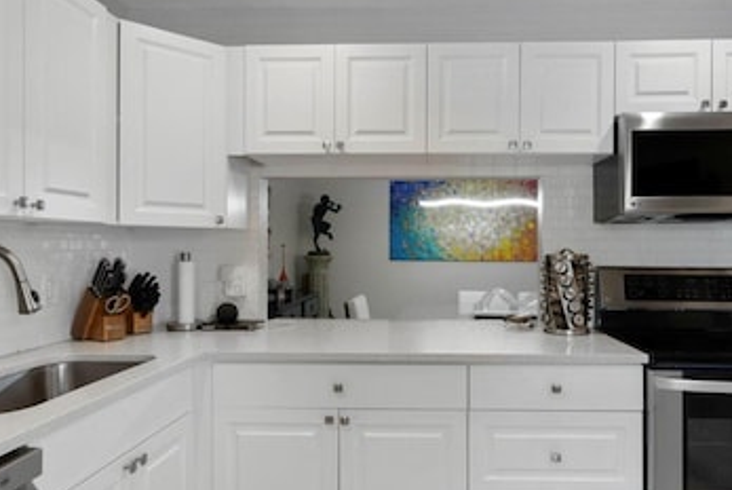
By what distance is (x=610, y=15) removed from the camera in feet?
9.70

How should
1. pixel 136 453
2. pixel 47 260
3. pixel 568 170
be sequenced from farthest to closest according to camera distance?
pixel 568 170 → pixel 47 260 → pixel 136 453

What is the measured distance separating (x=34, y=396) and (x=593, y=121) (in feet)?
7.48

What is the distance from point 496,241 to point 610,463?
3.59ft

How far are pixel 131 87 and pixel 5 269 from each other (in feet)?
2.58

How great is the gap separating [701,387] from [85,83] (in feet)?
7.61

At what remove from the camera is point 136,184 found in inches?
98.9

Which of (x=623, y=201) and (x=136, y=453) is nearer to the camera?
(x=136, y=453)

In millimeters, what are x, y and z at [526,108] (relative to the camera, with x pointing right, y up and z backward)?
(668, 562, -2684)

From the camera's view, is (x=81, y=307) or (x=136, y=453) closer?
(x=136, y=453)

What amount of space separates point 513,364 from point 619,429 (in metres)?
0.44

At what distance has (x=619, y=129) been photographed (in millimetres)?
2610

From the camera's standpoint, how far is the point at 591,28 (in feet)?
9.75

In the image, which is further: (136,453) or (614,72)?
(614,72)

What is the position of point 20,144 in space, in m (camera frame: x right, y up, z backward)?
(-0.96, 0.28, -1.89)

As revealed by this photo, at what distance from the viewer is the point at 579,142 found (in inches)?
105

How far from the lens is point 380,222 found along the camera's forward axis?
300 cm

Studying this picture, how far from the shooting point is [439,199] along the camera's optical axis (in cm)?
298

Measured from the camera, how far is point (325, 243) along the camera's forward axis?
3076mm

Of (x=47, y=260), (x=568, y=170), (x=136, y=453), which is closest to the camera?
(x=136, y=453)

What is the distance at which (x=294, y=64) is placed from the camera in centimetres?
279

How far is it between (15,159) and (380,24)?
5.88 ft

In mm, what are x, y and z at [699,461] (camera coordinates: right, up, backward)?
(1149, -744, -2168)
